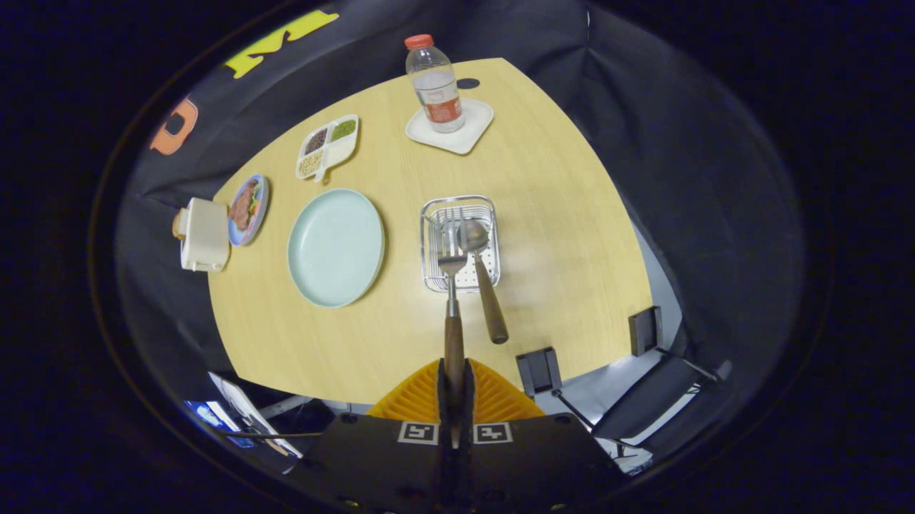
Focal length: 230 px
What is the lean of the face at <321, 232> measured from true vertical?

approx. 87°

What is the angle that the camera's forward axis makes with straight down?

approx. 12°

